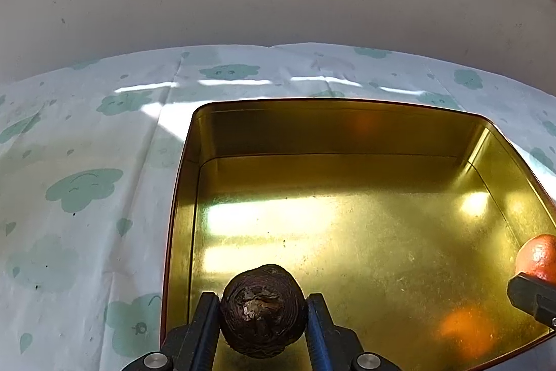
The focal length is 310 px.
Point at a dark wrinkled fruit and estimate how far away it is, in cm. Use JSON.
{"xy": [262, 311], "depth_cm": 10.5}
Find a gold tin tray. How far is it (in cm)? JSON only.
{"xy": [178, 202], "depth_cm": 14.2}
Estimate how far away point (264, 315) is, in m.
0.105
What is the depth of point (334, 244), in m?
0.184
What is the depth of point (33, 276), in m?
0.165
